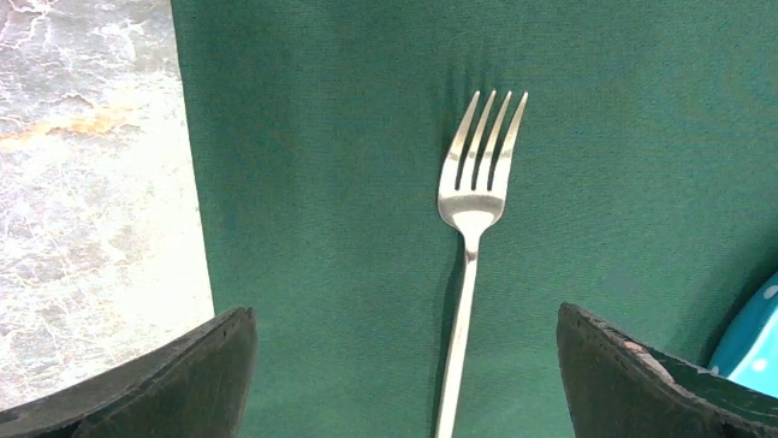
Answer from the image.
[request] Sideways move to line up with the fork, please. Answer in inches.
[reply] right by 1.0 inches
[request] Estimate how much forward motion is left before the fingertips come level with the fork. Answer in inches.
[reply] 2.5 inches
